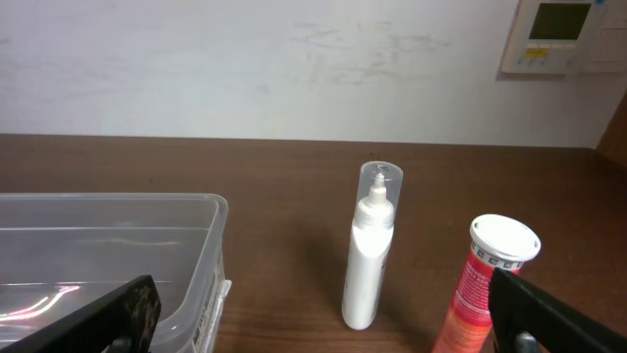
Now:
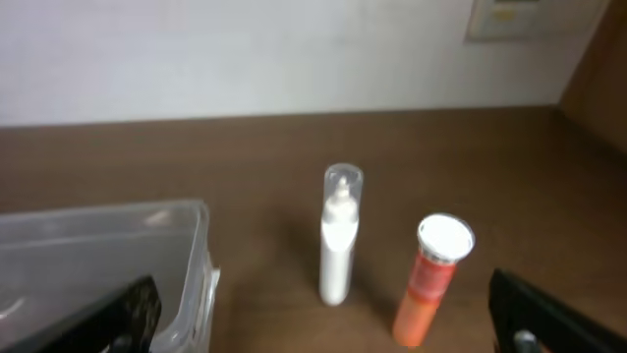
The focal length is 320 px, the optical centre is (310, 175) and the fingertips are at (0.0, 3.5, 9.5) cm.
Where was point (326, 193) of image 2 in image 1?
[359, 195]
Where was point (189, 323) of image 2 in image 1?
[192, 321]
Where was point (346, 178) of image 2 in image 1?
[384, 174]
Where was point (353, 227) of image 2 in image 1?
[388, 234]
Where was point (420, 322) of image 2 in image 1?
[468, 346]
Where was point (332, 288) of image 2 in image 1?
[359, 306]
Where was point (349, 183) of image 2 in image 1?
[387, 179]
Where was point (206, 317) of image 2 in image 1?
[212, 326]
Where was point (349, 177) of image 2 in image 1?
[388, 173]
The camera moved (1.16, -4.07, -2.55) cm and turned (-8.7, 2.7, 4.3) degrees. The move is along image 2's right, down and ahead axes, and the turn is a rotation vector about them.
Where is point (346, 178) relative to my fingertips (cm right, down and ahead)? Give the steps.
Match in image 1: (384, 174)
Lens distortion: small
With the camera's turn undone = (384, 174) rotated by (8.7, -2.7, -4.3) degrees = (367, 120)
Shift in y = 120 - 178 = -58 px
Pixels from centre = 120 - 175 = -55 px
Depth = (focal length * move down - pixels from centre * move ahead) / shift = (320 * (-4.07) - (-55) * (-2.55)) / (-58) = (-1302.4 - 140.25) / (-58) = -1442.65 / (-58) = 24.9 cm
Right of the camera = (x - centre x) * depth / focal length = (346 - 310) * 24.9 / 320 = 2.8 cm
Down from the camera = (y - centre y) * depth / focal length = (178 - 175) * 24.9 / 320 = 0.2 cm
From the fingertips = (right, down, depth) - fingertips = (2.8, 0.2, 24.9) - (0.0, 3.5, 9.5) = (2.8, -3.3, 15.4) cm
Would closing now pinch that exact spot? no
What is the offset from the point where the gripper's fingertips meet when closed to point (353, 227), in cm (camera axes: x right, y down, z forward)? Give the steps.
Match in image 1: (388, 234)
Lens distortion: small
With the camera's turn undone = (388, 234) rotated by (8.7, -2.7, -4.3) degrees = (373, 179)
Shift in y = 179 - 227 = -48 px
Pixels from centre = 179 - 175 = 4 px
Depth = (focal length * move down - pixels from centre * move ahead) / shift = (320 * (-4.07) - 4 * (-2.55)) / (-48) = (-1302.4 - (-10.2)) / (-48) = -1292.2 / (-48) = 26.9 cm
Right of the camera = (x - centre x) * depth / focal length = (353 - 310) * 26.9 / 320 = 3.6 cm
Down from the camera = (y - centre y) * depth / focal length = (227 - 175) * 26.9 / 320 = 4.4 cm
From the fingertips = (right, down, depth) - fingertips = (3.6, 4.4, 26.9) - (0.0, 3.5, 9.5) = (3.6, 0.9, 17.4) cm
Would closing now pinch that exact spot? no
